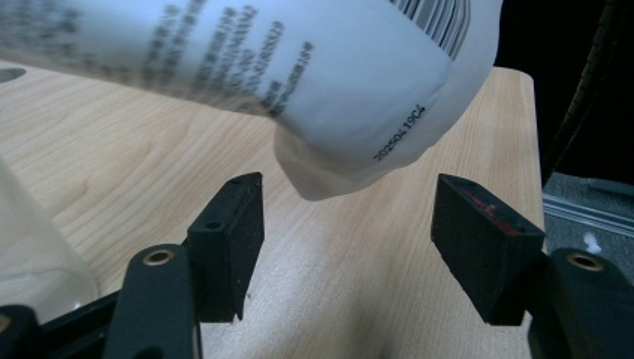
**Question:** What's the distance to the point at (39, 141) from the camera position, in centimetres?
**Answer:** Around 24.5 cm.

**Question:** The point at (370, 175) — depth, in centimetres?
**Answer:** Around 10.0 cm.

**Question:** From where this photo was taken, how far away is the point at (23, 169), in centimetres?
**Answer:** Around 21.8 cm.

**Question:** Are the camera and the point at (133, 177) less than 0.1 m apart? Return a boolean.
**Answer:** False

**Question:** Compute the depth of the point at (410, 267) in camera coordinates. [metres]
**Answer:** Around 0.157 m.

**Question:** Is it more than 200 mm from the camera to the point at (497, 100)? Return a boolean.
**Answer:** True

